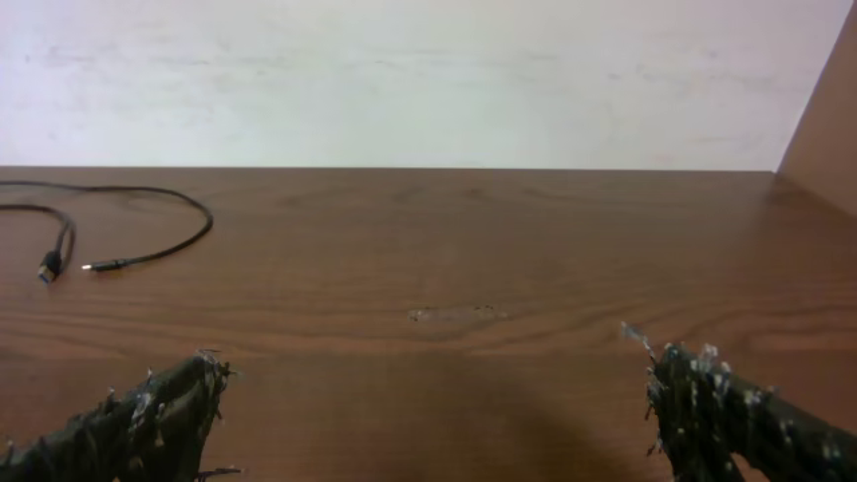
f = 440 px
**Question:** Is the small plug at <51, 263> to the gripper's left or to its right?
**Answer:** Left.

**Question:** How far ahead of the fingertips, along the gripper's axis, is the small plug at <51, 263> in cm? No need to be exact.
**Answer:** About 27 centimetres.

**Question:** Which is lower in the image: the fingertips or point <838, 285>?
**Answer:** The fingertips.

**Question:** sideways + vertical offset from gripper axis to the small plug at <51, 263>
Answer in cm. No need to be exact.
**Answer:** Left by 34 centimetres and down by 11 centimetres.

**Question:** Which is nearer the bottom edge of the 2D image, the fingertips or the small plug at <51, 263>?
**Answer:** The fingertips.

